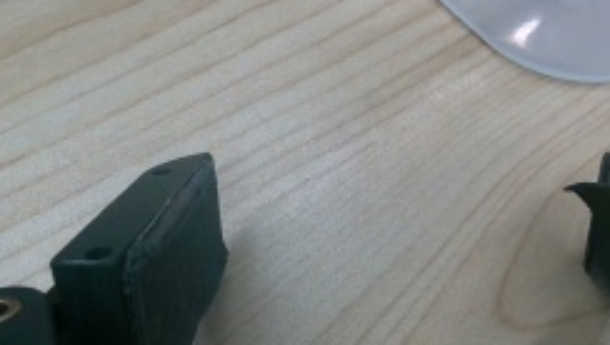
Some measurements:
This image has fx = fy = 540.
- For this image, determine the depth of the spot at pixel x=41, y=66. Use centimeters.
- 13.3 centimeters from the camera.
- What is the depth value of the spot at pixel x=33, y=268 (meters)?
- It's about 0.110 meters away.
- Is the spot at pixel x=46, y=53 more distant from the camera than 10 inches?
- nope
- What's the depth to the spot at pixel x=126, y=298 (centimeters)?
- I'd estimate 7.0 centimeters.
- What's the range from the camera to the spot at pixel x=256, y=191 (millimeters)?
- Around 113 millimeters.
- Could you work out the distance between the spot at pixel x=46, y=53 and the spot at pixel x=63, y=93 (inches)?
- Around 0.5 inches.
